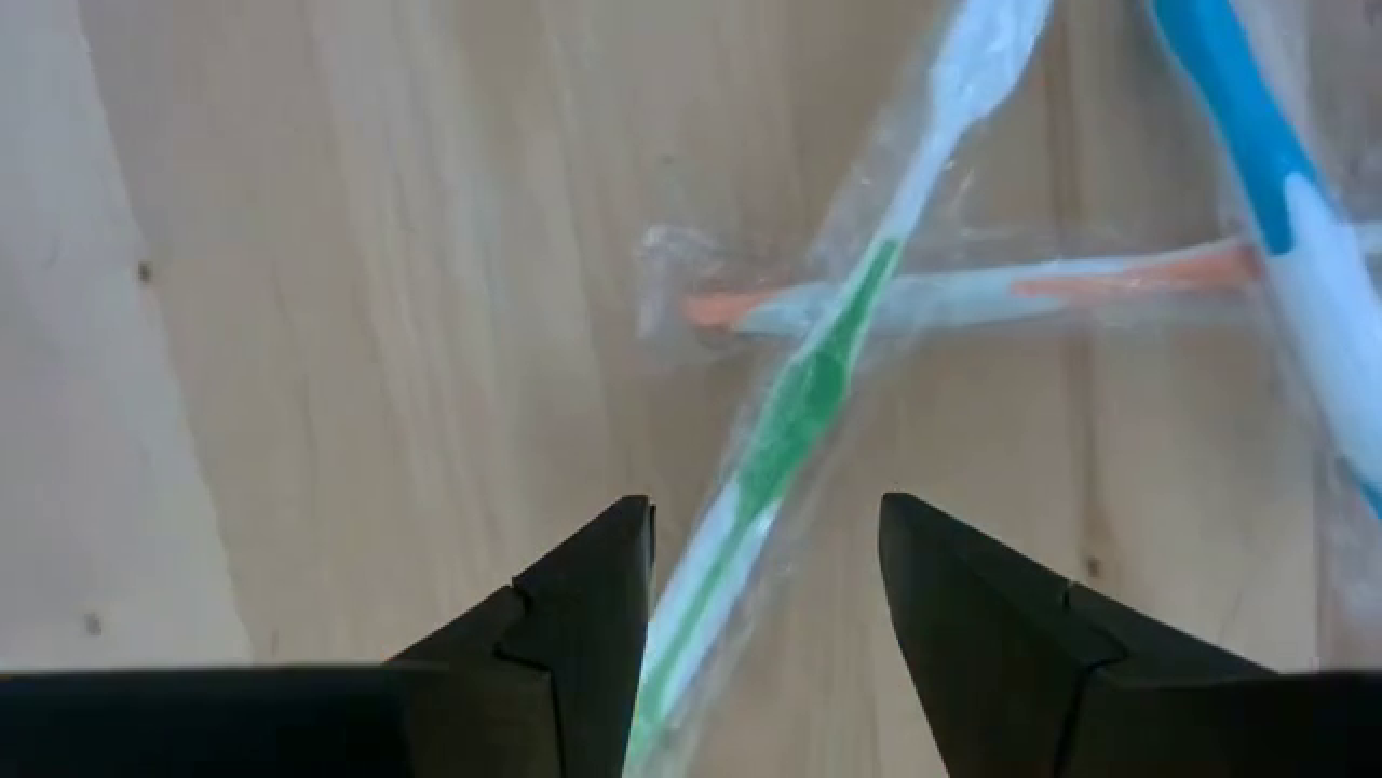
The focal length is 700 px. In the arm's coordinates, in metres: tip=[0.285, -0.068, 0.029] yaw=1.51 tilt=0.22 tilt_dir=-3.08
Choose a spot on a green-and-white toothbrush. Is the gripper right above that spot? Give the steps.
Green-and-white toothbrush: at (810, 400)
Going straight down, the gripper lands at: (751, 465)
Error right in the image: about 0.011 m
Error up in the image: about 0.014 m
Image right, in the arm's axes = (cos(yaw), sin(yaw)) = (cos(1.51), sin(1.51)) = (0.061, 0.998)
Image up, in the arm's axes = (-sin(yaw), cos(yaw)) = (-0.998, 0.061)
Move = error right * image right + error up * image up = 0.011 * (0.061, 0.998) + 0.014 * (-0.998, 0.061) = (-0.013, 0.012) m
Target = tip + move = (0.285, -0.068) + (-0.013, 0.012) = (0.272, -0.056) m
Distance to move = sqrt((-0.013)^2 + 0.012^2) = 0.018 m
Lined up (within 0.02 m)? 0.018 < 0.02, so yes
